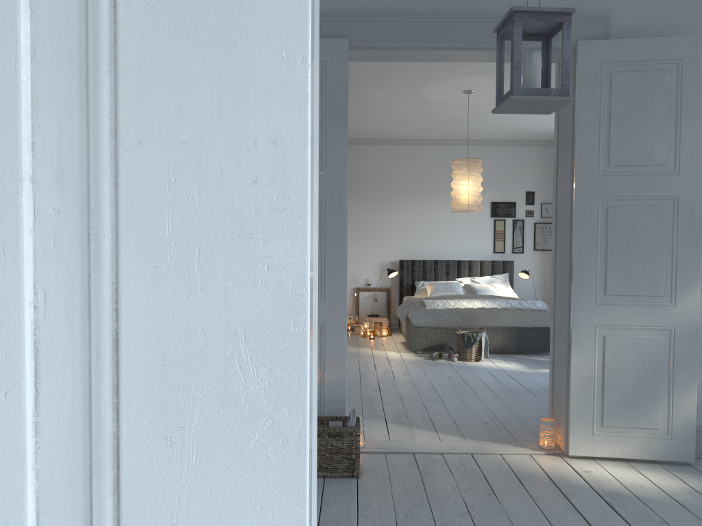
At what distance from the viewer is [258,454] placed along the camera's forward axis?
1.29 ft

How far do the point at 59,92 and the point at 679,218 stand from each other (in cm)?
354

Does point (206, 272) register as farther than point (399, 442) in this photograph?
No

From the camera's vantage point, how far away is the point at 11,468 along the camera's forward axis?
0.39m

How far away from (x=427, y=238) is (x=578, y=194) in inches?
223

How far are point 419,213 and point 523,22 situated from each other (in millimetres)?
6936

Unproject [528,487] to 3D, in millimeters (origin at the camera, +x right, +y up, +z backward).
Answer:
(886, -1067, -3039)

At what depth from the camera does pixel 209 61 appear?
0.38 metres

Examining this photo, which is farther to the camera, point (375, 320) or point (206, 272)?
point (375, 320)

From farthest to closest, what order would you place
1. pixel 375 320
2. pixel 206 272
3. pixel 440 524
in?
pixel 375 320, pixel 440 524, pixel 206 272

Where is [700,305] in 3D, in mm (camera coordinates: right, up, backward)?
(2011, -182, -3493)

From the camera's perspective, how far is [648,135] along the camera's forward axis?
3.33 metres

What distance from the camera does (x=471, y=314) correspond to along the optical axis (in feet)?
22.6

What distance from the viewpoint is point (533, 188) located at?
9.03 m

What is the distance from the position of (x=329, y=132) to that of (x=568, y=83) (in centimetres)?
153

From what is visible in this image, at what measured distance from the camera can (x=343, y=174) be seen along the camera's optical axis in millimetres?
3385

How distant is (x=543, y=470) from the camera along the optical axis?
3.28 m

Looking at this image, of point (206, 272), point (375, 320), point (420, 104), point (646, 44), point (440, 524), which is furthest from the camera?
point (375, 320)

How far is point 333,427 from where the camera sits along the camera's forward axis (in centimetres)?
314

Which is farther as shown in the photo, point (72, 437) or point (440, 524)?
point (440, 524)

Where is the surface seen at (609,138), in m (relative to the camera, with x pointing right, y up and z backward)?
(1.43, 0.75, -3.36)

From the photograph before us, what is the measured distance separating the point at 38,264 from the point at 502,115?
746 centimetres

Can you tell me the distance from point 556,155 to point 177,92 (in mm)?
3661
